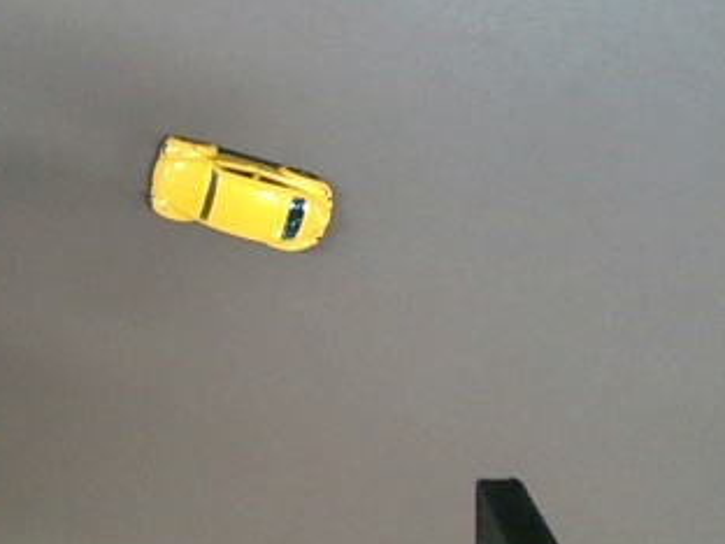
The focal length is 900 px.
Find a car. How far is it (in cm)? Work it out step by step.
Position in the image: (245, 196)
Edges: (151, 171), (330, 221)
Size in the image = √((330 − 151)² + (221 − 171)²) = 186 px
Actual size ≈ 10.4 cm
Distance from the camera = focal length × actual size ÷ size in the image = 900 × 10.4 ÷ 186 = 50.3 cm
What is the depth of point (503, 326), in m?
0.541
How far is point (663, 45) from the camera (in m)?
0.505
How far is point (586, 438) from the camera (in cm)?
54.9
